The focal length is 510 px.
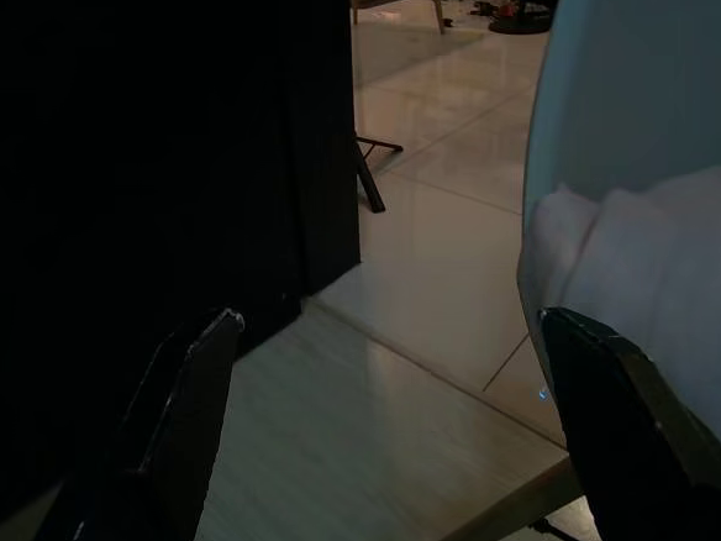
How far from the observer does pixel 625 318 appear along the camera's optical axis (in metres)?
0.15

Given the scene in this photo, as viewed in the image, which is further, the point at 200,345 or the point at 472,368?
the point at 472,368

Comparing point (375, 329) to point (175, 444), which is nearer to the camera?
point (175, 444)

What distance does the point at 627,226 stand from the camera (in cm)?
16.9

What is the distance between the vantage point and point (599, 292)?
0.15 meters

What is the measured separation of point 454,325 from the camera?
88.7 cm

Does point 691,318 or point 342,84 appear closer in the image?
point 691,318

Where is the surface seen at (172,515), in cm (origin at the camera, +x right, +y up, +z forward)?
(-2.7, -3.5, 7.0)

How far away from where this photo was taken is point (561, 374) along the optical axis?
0.331ft

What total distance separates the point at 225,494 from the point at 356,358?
0.961 ft

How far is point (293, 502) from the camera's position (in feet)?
2.13

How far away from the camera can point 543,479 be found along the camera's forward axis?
359mm

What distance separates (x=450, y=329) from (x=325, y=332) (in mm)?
220

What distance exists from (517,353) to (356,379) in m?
0.27

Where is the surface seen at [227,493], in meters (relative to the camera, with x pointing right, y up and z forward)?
(-0.177, -0.296, 0.661)

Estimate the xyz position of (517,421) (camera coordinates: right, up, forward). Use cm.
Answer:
(23.1, -22.2, 73.6)

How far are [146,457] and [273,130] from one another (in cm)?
76.3

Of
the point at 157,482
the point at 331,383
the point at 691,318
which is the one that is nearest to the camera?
the point at 157,482

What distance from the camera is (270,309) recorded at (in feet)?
2.90

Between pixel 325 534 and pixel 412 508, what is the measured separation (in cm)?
11.4

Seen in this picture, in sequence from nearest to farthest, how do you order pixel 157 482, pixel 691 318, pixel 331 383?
1. pixel 157 482
2. pixel 691 318
3. pixel 331 383

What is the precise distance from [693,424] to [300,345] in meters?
0.83

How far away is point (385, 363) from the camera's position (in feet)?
2.73
